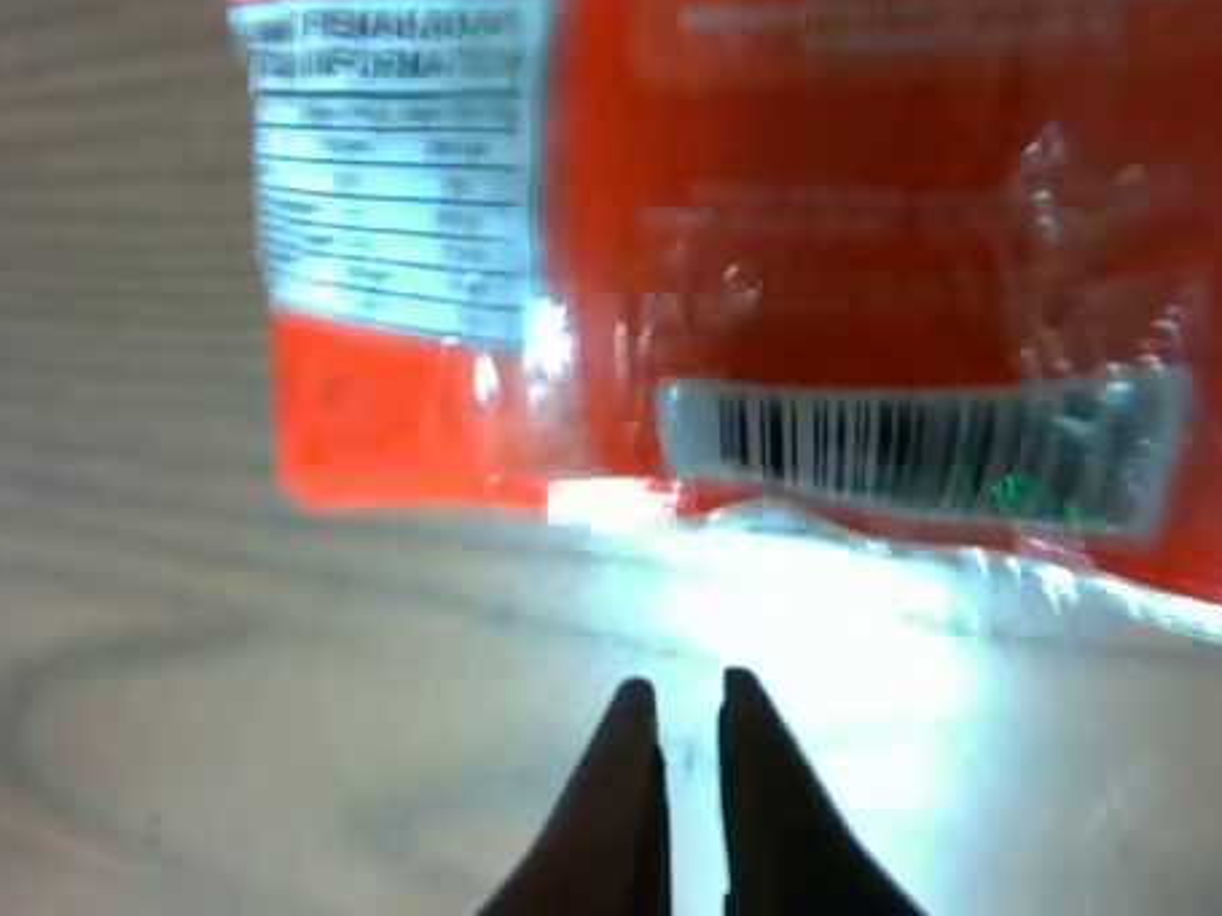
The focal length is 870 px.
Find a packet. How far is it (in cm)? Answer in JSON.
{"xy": [764, 229], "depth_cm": 6.3}
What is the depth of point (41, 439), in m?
0.142
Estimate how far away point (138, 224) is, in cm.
11.9
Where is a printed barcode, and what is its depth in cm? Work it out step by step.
Pixel: (1043, 455)
Edges: (664, 451), (1180, 451)
Apparent size = 1180 − 664 = 516 px
Physical size ≈ 4.0 cm
Depth = focal length × physical size / apparent size = 870 × 4.0 / 516 = 6.7 cm
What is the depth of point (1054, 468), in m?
0.067
